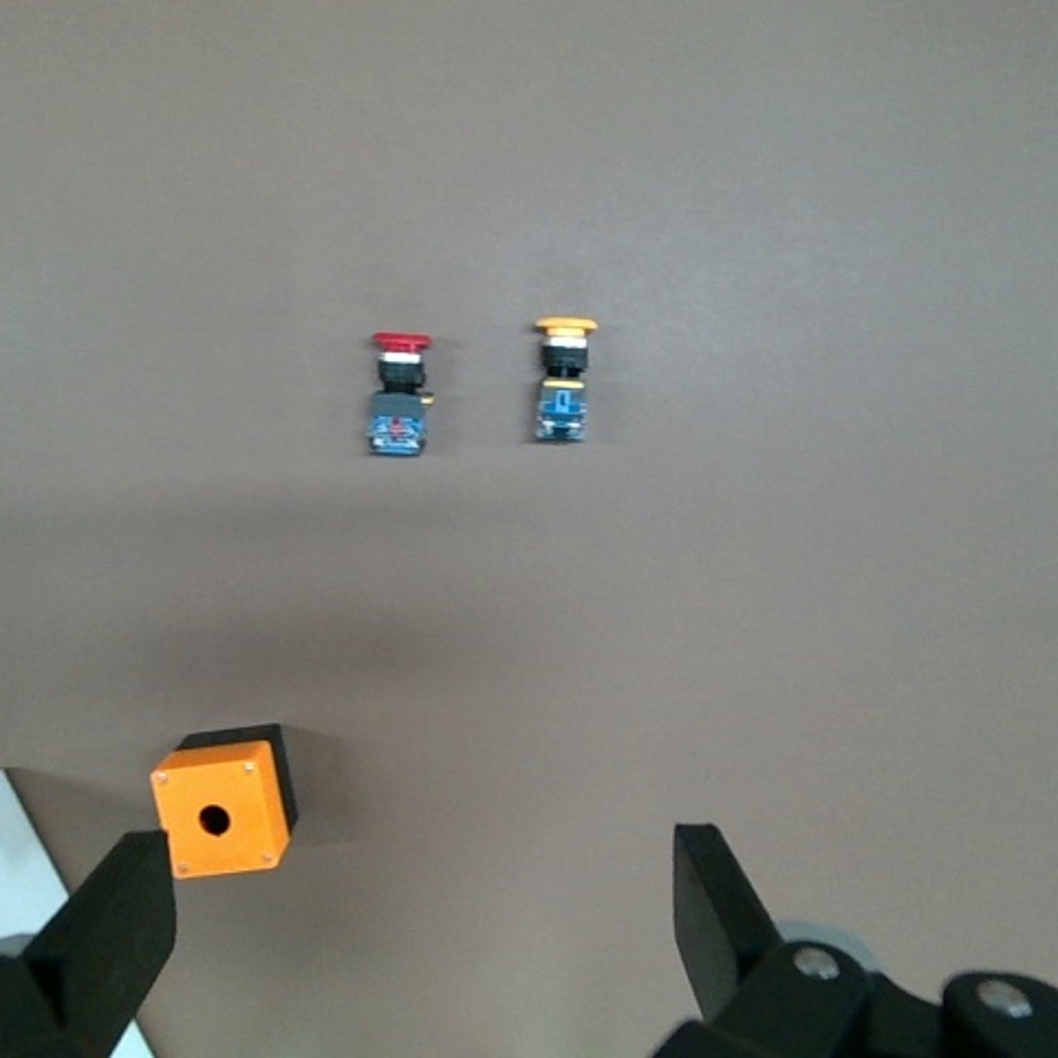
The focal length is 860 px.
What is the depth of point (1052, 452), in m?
0.56
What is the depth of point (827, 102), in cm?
53.2
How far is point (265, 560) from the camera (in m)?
0.59
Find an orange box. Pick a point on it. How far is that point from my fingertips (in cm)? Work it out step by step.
Where the fingertips would meet: at (423, 843), depth ≈ 16.4 cm
Orange box: at (225, 805), depth ≈ 55.4 cm
Ahead = object depth − fingertip depth = 55.4 − 16.4 = 39.0 cm
Right of the fingertips ≈ -15.4 cm
Down from the fingertips ≈ 11.8 cm
Total distance = √(ahead² + right² + down²) = √(39.0² + (-15.4)² + 11.8²) = 43.6 cm
